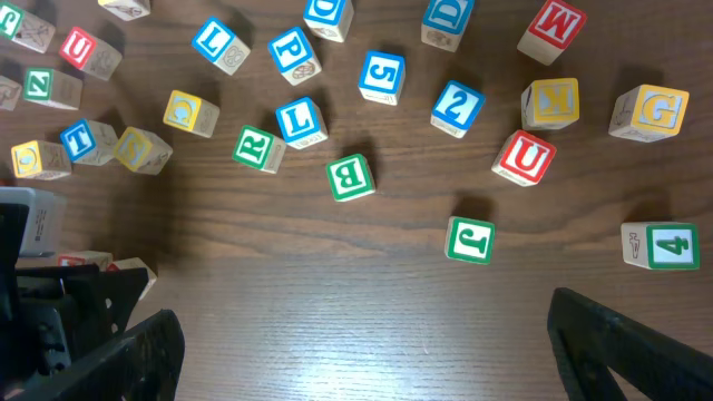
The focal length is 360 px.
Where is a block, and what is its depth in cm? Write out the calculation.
Position in the image: (526, 156)
Opposite edges: (502, 148), (546, 170)
Span in pixels = √((546 − 502)² + (170 − 148)²) = 49 px
True span ≈ 3.4 cm
Depth = focal length × true span ÷ span in pixels = 360 × 3.4 ÷ 49 = 25.0 cm
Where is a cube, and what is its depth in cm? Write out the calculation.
Position in the image: (650, 109)
Opposite edges: (644, 142), (653, 86)
Span in pixels = √((653 − 644)² + (142 − 86)²) = 57 px
True span ≈ 4.0 cm
Depth = focal length × true span ÷ span in pixels = 360 × 4.0 ÷ 57 = 25.3 cm
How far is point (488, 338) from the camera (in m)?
0.286
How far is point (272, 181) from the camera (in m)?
0.320
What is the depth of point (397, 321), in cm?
29.8
